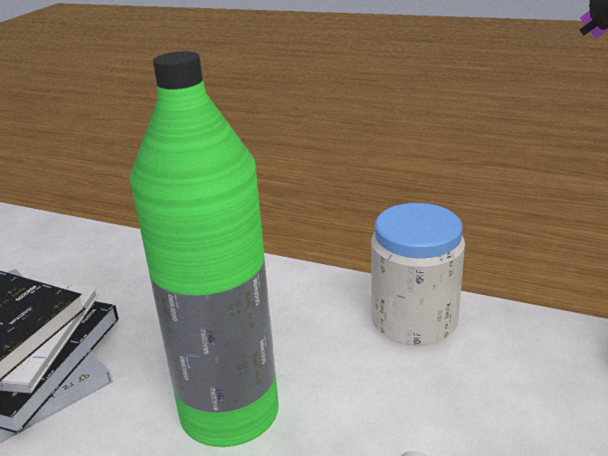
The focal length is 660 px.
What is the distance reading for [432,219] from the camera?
61.5 centimetres

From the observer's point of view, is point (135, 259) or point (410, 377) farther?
point (135, 259)

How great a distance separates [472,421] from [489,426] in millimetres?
14

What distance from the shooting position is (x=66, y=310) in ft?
2.026

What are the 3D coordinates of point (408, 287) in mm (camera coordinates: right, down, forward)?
(94, 53, 599)

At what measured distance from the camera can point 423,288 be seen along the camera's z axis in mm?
597

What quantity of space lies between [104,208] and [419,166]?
3.979ft

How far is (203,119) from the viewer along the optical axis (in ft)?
1.398

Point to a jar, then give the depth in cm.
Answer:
(416,272), 58.9 cm

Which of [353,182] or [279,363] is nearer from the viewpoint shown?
[279,363]

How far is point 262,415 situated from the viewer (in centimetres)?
54.4

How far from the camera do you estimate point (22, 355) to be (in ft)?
1.890

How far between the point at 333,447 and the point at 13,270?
44.5 cm

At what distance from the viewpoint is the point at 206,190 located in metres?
0.425

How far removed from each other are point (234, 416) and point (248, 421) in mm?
14

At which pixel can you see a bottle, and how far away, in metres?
(205, 260), 0.449 metres

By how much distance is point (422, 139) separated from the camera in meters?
2.810

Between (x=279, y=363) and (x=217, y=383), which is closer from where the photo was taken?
(x=217, y=383)

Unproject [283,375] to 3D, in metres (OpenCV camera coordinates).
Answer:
(-0.019, 0.137, 0.611)
